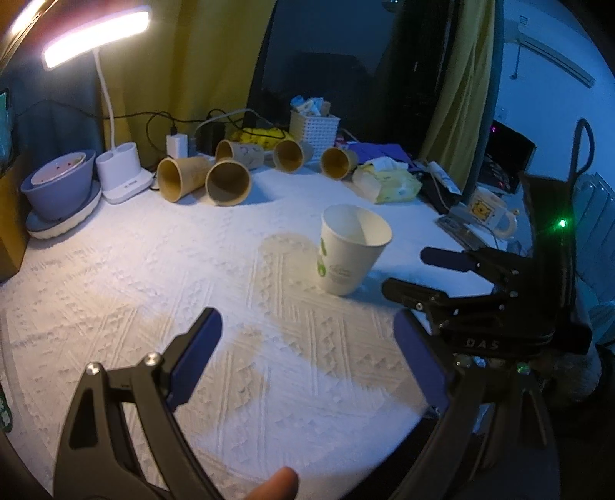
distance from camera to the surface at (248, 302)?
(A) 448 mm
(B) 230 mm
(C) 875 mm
B

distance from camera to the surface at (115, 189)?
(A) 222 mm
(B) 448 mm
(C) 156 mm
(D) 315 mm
D

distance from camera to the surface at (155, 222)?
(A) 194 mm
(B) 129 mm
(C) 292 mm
C

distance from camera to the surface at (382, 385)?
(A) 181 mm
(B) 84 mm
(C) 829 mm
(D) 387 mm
A

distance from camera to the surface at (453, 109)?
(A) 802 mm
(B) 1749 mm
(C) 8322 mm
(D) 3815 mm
A

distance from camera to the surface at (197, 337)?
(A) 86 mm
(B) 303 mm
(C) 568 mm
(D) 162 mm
A

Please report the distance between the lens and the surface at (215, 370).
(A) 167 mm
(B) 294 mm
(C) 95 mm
A

